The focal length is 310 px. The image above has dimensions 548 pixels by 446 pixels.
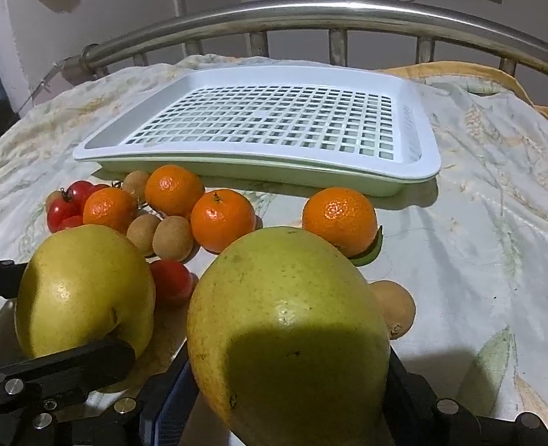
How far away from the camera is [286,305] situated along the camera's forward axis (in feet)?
0.24

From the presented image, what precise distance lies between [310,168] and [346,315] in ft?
0.39

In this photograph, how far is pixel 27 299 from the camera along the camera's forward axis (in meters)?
0.09

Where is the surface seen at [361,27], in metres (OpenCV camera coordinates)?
(0.132, -0.314, 0.396)

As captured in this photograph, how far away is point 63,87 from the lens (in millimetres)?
616

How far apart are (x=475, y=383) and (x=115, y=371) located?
14.7 cm

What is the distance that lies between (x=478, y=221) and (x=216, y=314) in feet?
0.60

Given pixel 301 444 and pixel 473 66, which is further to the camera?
pixel 473 66

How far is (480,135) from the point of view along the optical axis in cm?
25.5

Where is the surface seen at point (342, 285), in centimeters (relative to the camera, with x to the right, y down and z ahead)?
(1.8, 1.7, 8.0)

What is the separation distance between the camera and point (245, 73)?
0.39 meters

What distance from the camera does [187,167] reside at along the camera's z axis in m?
0.22

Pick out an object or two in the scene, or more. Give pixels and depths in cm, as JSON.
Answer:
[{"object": "greener pear", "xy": [287, 347], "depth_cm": 6.8}, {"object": "flowered cloth", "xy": [535, 233], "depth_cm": 15.8}]

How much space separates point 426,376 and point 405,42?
48.8 centimetres

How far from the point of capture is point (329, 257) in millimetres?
87

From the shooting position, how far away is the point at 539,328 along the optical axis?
0.351ft

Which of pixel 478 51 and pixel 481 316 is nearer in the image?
pixel 481 316

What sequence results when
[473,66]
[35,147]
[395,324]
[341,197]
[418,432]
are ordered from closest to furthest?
1. [418,432]
2. [395,324]
3. [341,197]
4. [473,66]
5. [35,147]
